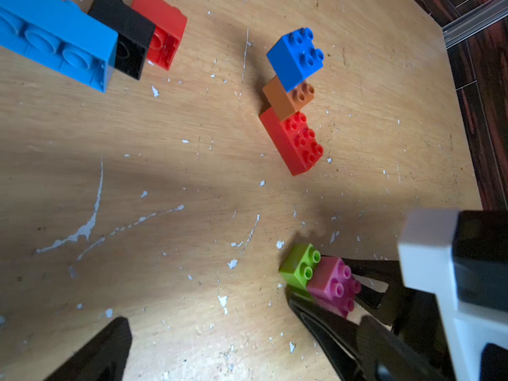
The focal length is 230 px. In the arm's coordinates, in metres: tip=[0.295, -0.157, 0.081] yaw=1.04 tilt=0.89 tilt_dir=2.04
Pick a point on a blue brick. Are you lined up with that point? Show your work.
Blue brick: pixel (14, 15)
Where the gripper would land if lowered vertically: (177, 300)
Error right in the image ≈ -0.098 m
Error up in the image ≈ 0.133 m
Image right, in the arm's axes = (cos(yaw), sin(yaw)) = (cos(1.04), sin(1.04)) = (0.506, 0.862)
Image up, in the arm's axes = (-sin(yaw), cos(yaw)) = (-0.862, 0.506)
Move = error right * image right + error up * image up = -0.098 * (0.506, 0.862) + 0.133 * (-0.862, 0.506) = (-0.164, -0.017) m
New position = tip + move = (0.295, -0.157) + (-0.164, -0.017) = (0.131, -0.174) m
Distance to move = sqrt((-0.164)^2 + (-0.017)^2) = 0.165 m
Lined up (within 0.02 m)? 0.165 >= 0.02, so no
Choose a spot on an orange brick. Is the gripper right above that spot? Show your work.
Orange brick: pixel (287, 103)
Where the gripper would land if lowered vertically: (177, 300)
Error right in the image ≈ 0.070 m
Error up in the image ≈ 0.140 m
Image right, in the arm's axes = (cos(yaw), sin(yaw)) = (cos(1.04), sin(1.04)) = (0.506, 0.862)
Image up, in the arm's axes = (-sin(yaw), cos(yaw)) = (-0.862, 0.506)
Move = error right * image right + error up * image up = 0.070 * (0.506, 0.862) + 0.140 * (-0.862, 0.506) = (-0.085, 0.131) m
New position = tip + move = (0.295, -0.157) + (-0.085, 0.131) = (0.210, -0.026) m
Distance to move = sqrt((-0.085)^2 + 0.131^2) = 0.156 m
Lined up (within 0.02 m)? 0.156 >= 0.02, so no
